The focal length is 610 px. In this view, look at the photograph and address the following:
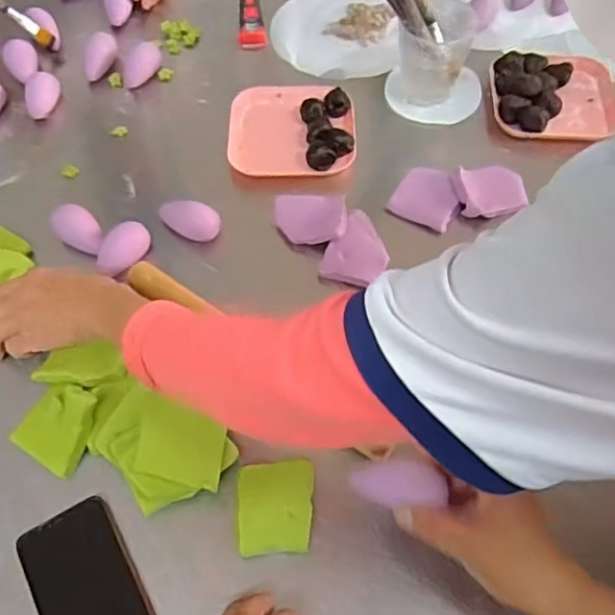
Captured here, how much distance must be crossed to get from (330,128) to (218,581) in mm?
498

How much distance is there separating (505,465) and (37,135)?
70.9cm

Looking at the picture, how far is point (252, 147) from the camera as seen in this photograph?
2.381 feet

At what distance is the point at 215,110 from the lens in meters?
0.758

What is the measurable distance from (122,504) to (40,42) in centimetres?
64.9

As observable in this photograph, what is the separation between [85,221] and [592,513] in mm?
573

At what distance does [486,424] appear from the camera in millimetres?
256

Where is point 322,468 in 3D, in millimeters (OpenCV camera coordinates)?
(13, 138, 518)

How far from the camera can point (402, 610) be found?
1.485 feet

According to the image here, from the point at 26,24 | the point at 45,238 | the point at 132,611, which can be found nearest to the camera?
the point at 132,611

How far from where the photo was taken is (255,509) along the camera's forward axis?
18.74 inches

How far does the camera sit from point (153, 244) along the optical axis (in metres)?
0.658

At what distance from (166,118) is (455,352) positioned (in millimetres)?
616

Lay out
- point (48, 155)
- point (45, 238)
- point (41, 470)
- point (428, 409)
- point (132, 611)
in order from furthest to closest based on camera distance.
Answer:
1. point (48, 155)
2. point (45, 238)
3. point (41, 470)
4. point (132, 611)
5. point (428, 409)

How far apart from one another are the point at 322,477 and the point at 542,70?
1.923 feet

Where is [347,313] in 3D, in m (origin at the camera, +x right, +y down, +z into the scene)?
(0.020, 0.003, 0.305)

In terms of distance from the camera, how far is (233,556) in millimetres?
478

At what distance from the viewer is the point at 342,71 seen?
0.809 meters

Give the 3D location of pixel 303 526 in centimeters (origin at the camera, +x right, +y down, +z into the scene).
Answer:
(-0.3, 17.3, 47.5)

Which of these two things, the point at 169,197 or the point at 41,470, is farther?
the point at 169,197

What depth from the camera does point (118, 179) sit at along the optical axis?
28.13 inches

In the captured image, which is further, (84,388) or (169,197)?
(169,197)
